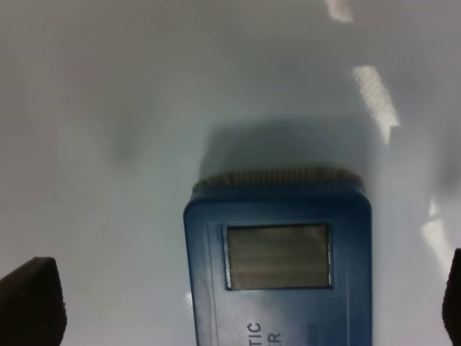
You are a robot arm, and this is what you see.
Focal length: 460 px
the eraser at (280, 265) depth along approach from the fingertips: 2 cm
